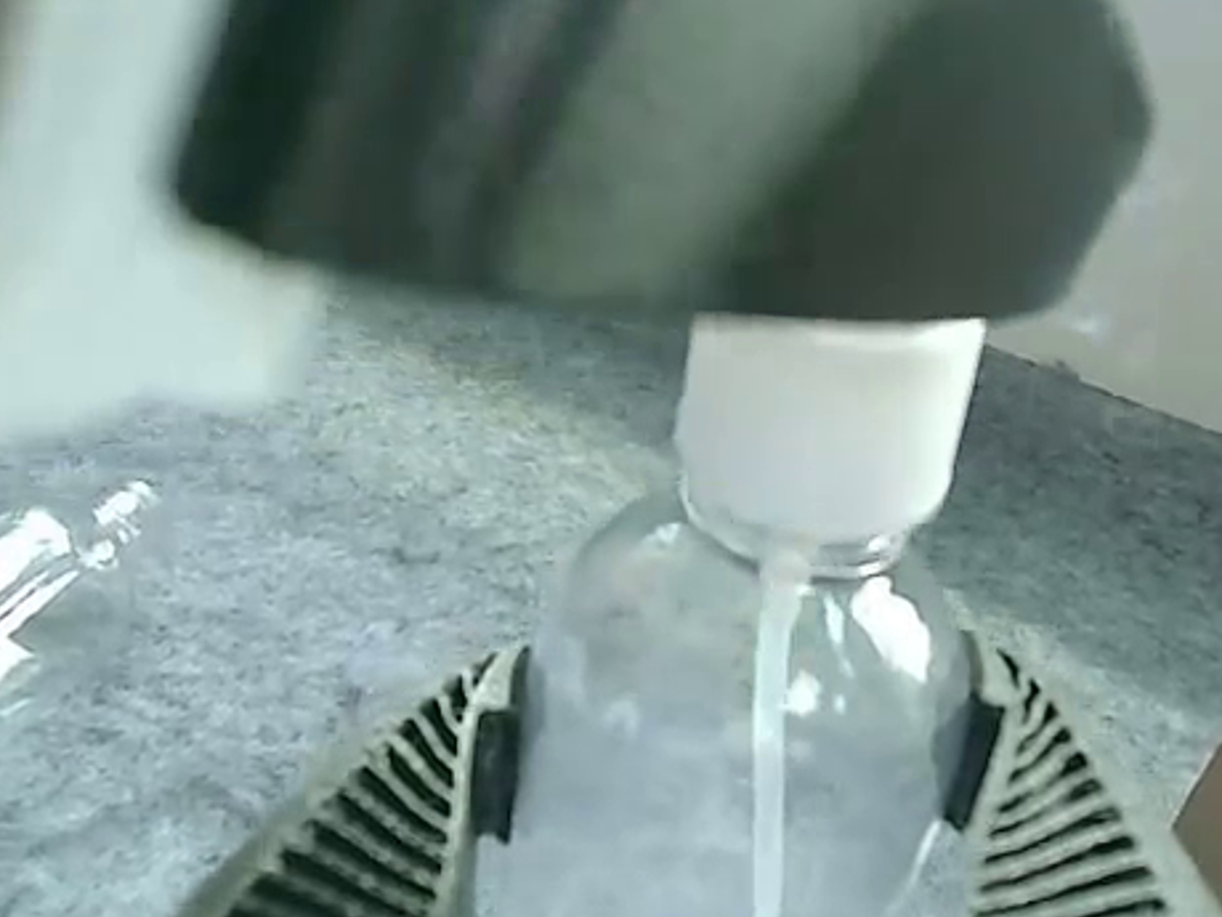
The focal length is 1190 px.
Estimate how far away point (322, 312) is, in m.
0.391
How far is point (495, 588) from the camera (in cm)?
30.3
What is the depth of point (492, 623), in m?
0.293
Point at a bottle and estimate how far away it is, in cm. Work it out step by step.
Position in the image: (750, 692)
Opposite edges: (529, 663), (964, 740)
Size in the image = sqrt((964 - 529)^2 + (740 - 663)^2) = 442 px
Actual size: about 4.2 cm
Depth = focal length * actual size / size in the image = 1190 * 4.2 / 442 = 11.3 cm
